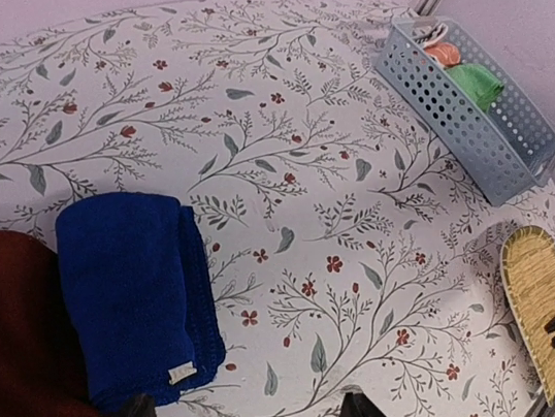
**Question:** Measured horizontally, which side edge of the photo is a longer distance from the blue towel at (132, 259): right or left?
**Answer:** right

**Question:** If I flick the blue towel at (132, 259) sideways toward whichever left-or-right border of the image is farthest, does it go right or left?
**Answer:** right

